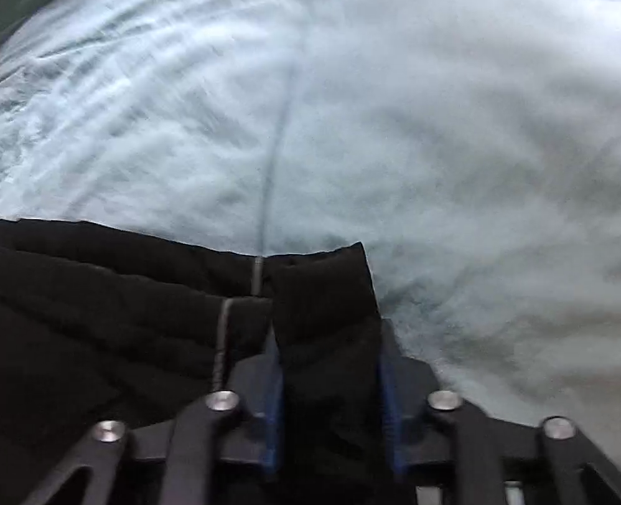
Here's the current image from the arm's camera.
measured depth of the spot at (x=476, y=101): 0.19 metres
the spot at (x=447, y=60) distance from viewpoint: 0.21 metres
straight-line distance the spot at (x=592, y=76) to the spot at (x=447, y=60): 0.10 metres
the spot at (x=582, y=360)-the spot at (x=313, y=121) closer to camera: the spot at (x=582, y=360)
proximity winner the spot at (x=497, y=132) vs the spot at (x=245, y=206): the spot at (x=497, y=132)
measured depth of the spot at (x=592, y=76): 0.17 metres
